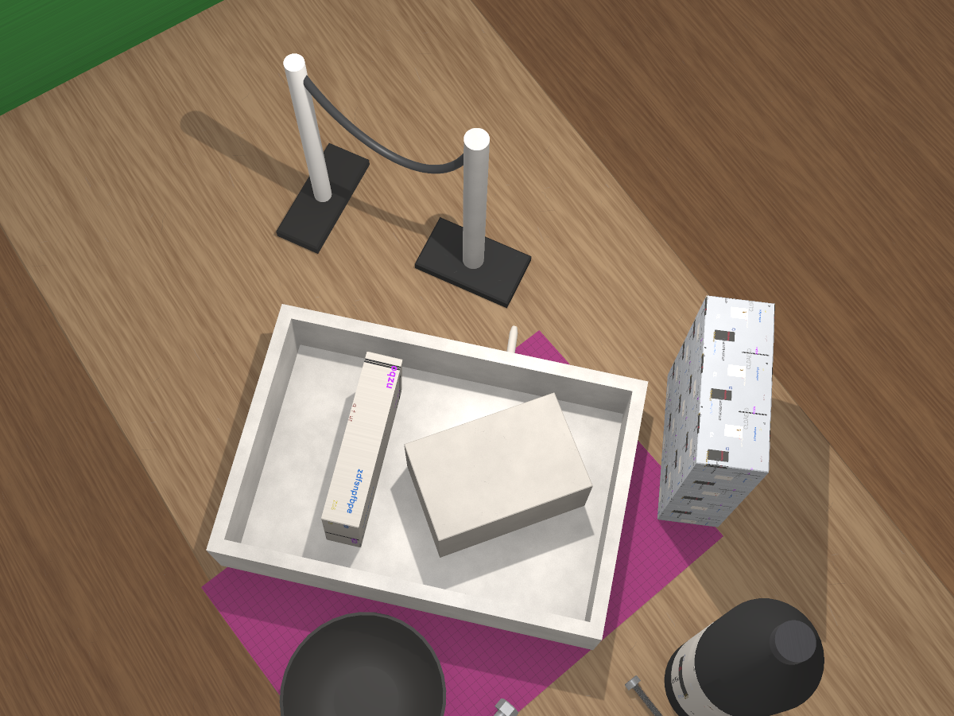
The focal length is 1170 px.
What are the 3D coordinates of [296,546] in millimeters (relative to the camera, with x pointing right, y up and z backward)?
(-182, -190, -1177)

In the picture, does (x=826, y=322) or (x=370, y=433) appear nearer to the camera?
(x=370, y=433)

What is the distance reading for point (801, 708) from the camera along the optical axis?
1.13 metres

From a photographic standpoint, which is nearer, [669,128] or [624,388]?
[624,388]

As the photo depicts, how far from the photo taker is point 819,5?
2322 millimetres

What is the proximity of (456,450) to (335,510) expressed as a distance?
0.13 meters

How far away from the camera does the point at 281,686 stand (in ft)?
3.57

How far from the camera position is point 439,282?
128.7 cm

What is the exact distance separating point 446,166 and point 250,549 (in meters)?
0.41

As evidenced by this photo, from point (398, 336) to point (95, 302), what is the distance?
1.151 feet

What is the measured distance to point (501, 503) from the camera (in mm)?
1115

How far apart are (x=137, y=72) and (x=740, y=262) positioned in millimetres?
1159

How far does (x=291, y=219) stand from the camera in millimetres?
1295

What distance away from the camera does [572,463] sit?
1130 millimetres

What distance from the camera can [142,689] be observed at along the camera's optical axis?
1834 mm

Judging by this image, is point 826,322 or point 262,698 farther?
point 826,322

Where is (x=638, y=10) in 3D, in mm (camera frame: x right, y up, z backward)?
(320, 687, -2312)
